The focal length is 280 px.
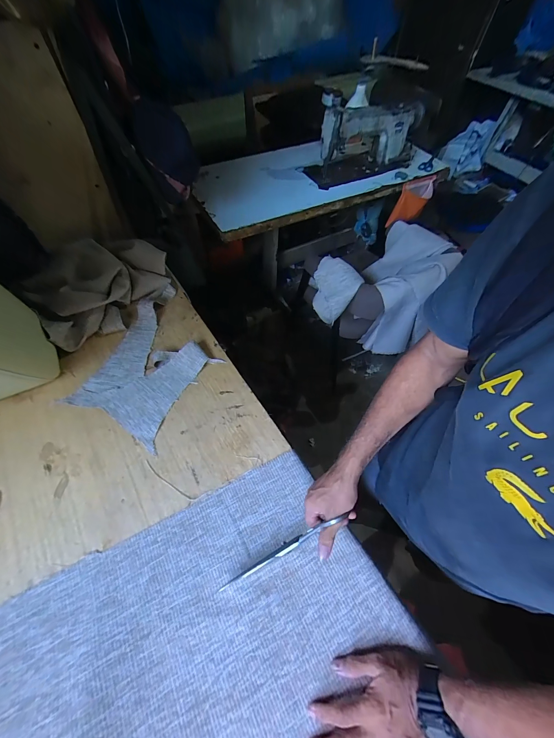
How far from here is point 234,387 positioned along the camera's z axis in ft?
2.137

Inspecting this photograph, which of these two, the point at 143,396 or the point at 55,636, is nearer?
the point at 55,636

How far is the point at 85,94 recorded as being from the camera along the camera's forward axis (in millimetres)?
641

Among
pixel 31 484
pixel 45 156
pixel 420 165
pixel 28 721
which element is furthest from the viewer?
pixel 420 165

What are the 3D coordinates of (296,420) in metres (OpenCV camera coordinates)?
(0.100, 0.263, 1.445)

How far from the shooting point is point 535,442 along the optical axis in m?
0.229

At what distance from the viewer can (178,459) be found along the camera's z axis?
0.565 meters

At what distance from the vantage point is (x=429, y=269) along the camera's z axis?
977 mm

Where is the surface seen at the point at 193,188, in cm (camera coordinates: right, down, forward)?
(-33.8, -72.9, 113.3)

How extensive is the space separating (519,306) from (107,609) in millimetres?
661

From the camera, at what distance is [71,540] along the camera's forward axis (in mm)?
485

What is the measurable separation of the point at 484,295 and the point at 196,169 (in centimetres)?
111.3

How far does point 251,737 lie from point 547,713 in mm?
351

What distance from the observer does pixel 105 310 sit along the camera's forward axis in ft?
2.304

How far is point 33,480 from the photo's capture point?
1.759 ft

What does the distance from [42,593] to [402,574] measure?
1.175 meters

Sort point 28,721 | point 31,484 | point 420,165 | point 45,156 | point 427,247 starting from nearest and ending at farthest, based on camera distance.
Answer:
point 28,721, point 31,484, point 45,156, point 427,247, point 420,165

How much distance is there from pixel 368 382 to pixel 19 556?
1492mm

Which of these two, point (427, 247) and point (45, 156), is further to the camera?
point (427, 247)

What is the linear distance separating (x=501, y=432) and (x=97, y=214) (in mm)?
1030

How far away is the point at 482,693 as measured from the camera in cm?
32.3

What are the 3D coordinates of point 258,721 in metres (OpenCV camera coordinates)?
(-0.025, 0.482, 0.383)

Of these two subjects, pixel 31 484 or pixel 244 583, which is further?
pixel 31 484
